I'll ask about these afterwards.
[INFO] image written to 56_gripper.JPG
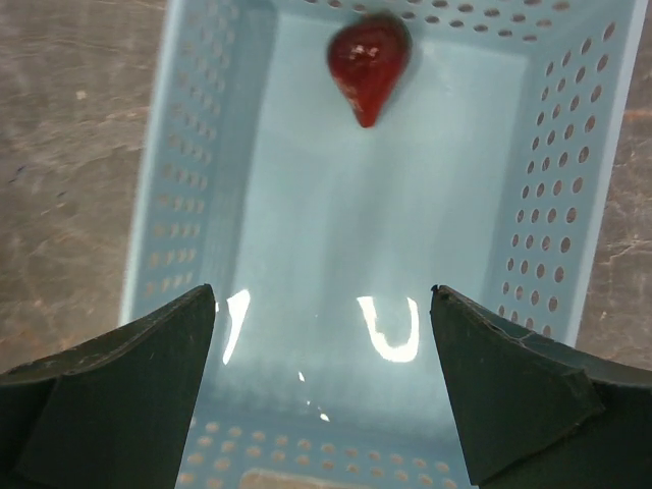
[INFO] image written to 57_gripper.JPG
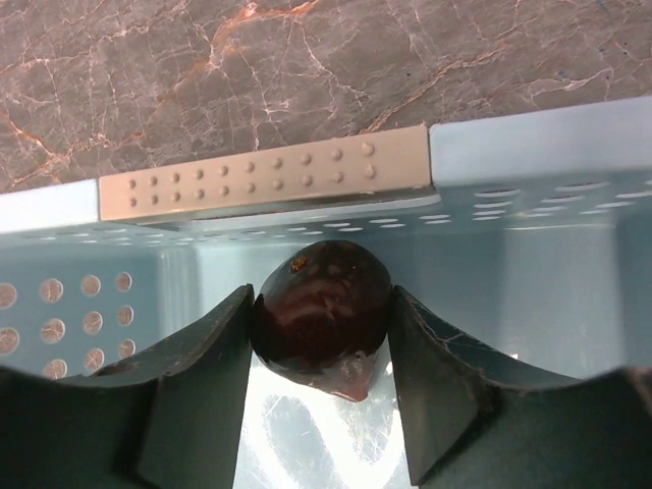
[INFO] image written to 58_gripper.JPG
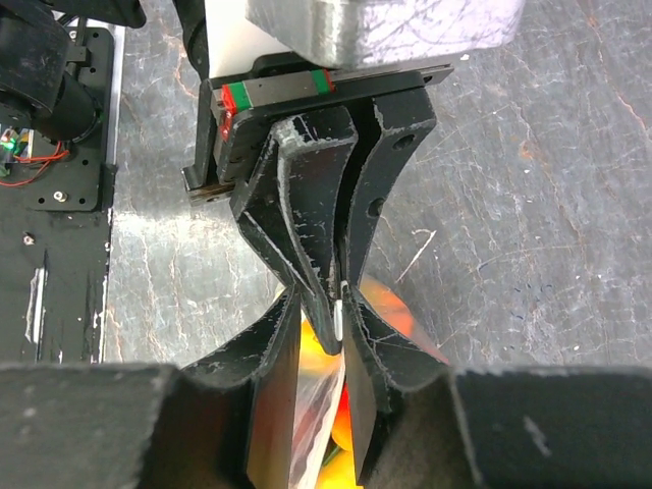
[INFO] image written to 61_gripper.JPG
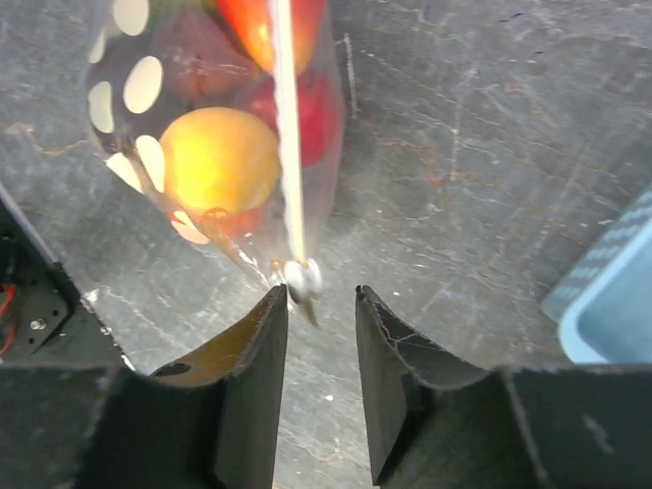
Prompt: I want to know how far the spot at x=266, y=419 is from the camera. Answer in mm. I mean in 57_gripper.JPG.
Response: About 174 mm.

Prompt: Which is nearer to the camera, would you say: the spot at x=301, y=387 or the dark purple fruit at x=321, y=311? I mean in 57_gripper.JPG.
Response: The dark purple fruit at x=321, y=311.

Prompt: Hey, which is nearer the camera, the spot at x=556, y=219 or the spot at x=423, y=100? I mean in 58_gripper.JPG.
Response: The spot at x=423, y=100.

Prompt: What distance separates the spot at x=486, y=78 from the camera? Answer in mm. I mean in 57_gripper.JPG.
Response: About 144 mm.

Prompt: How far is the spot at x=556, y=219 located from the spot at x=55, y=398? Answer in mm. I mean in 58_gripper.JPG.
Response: About 472 mm.

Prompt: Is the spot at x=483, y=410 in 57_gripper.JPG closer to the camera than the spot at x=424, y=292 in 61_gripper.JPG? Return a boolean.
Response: True

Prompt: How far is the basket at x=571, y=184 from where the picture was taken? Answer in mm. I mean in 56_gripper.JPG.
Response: About 198 mm.

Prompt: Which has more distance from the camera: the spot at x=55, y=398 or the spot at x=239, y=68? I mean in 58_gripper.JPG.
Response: The spot at x=239, y=68.

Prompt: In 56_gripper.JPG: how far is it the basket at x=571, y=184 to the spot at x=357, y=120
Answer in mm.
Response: About 128 mm.

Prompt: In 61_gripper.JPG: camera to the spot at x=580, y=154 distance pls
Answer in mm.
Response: About 266 mm.

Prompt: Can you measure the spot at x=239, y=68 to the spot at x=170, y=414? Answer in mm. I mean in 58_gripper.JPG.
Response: About 94 mm.

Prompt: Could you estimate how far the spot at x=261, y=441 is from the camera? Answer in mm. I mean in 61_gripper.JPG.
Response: About 80 mm.

